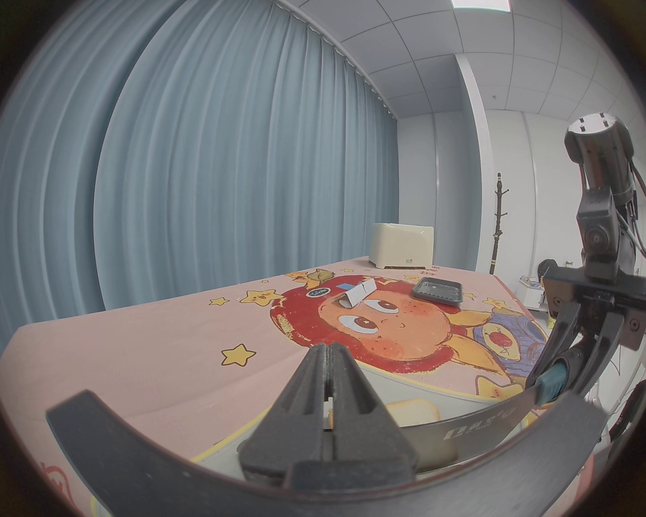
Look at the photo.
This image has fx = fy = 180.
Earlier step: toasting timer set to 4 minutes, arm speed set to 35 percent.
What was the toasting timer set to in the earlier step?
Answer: 4 minutes
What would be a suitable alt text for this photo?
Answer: A wide-angle view from a robot gripper over a table with a pink cartoon-print cloth, with blue curtains behind and another robot arm on the right.
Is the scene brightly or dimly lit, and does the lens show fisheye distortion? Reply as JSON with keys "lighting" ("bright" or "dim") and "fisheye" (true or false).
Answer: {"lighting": "bright", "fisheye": true}
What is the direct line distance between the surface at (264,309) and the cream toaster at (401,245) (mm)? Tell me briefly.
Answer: The distance is about 510mm.
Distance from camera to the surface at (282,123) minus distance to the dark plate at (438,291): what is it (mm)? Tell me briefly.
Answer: About 527mm.
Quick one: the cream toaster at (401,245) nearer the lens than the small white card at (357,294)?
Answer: No.
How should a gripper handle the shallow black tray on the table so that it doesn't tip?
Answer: Grip it firmly by the rim and keep it level while lifting it slowly.
